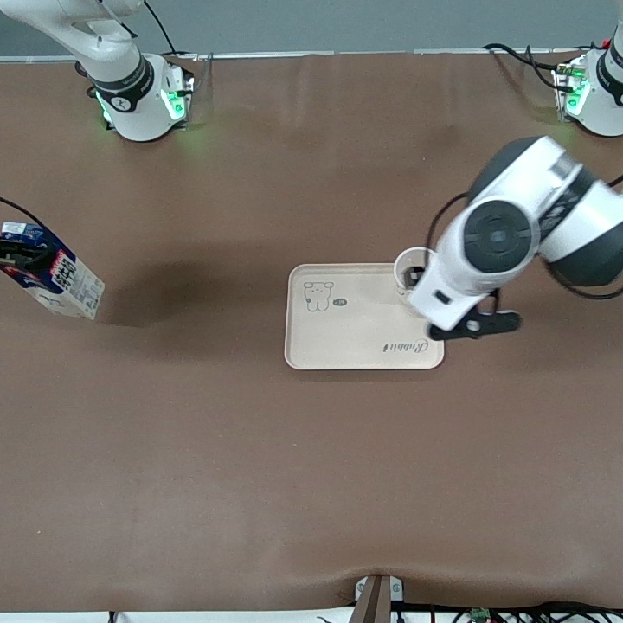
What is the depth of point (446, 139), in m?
1.270
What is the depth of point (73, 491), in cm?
102.4
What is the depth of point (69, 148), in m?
1.277
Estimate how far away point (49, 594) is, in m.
0.963
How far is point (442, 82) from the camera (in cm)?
131.5
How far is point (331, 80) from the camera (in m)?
1.326
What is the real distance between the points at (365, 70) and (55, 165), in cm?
73.1
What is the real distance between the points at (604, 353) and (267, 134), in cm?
85.5
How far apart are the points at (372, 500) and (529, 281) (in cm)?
52.5
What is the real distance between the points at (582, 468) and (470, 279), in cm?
61.9
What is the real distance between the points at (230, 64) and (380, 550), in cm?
112.6
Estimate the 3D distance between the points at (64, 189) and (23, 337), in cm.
33.8
